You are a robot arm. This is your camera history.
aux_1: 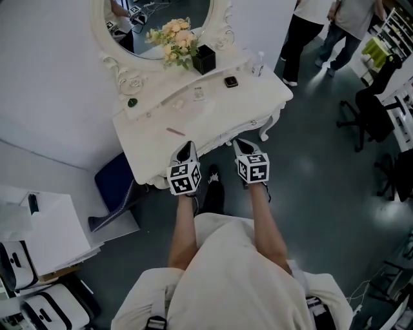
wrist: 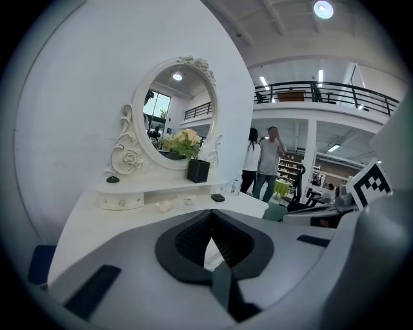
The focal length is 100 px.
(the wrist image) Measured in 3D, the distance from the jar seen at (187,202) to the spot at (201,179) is 5.8in.
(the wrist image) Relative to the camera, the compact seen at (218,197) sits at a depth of 21.8in.
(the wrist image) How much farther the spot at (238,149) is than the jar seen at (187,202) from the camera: 21.0in.
